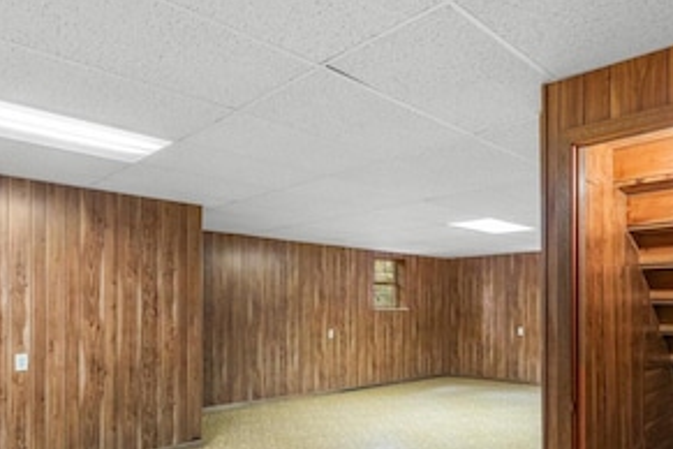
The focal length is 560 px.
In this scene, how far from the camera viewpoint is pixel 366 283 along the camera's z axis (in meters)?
8.35

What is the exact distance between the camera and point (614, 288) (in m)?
2.82

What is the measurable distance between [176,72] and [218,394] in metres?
4.95

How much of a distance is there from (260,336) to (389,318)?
2479mm

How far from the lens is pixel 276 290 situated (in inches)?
280

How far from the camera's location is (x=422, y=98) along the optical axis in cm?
251

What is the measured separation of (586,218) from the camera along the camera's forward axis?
8.08 ft

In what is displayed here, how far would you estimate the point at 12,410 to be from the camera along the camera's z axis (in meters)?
3.53

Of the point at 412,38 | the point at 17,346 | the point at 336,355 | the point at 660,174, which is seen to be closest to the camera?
the point at 412,38

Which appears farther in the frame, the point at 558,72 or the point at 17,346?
the point at 17,346

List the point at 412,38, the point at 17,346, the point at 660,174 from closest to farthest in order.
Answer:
the point at 412,38 < the point at 660,174 < the point at 17,346

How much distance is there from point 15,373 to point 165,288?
133cm

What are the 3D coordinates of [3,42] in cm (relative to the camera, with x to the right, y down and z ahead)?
(-114, -60, 196)

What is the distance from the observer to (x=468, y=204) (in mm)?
4925

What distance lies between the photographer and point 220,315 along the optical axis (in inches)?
256

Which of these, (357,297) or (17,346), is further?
(357,297)

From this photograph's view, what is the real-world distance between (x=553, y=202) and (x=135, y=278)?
3245 millimetres

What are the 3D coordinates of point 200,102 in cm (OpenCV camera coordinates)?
(-60, -50, 251)

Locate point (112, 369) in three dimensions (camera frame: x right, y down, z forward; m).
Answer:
(-1.75, 1.14, 4.11)

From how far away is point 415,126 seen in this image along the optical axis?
2865mm

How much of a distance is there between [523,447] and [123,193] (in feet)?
12.9

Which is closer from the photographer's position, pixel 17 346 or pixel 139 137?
pixel 139 137

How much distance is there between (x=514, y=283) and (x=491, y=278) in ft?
1.26
